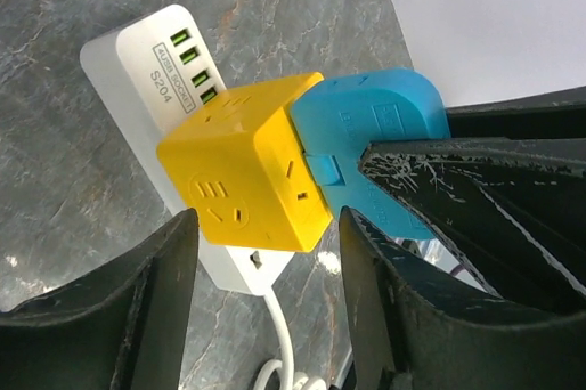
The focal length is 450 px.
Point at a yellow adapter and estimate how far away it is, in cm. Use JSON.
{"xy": [233, 160], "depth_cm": 17.1}
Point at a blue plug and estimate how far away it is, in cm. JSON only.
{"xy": [349, 112], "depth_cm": 15.6}
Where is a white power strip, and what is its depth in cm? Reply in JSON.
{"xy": [151, 71], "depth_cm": 19.9}
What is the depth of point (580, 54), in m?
0.462
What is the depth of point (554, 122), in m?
0.139
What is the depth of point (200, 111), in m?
0.215
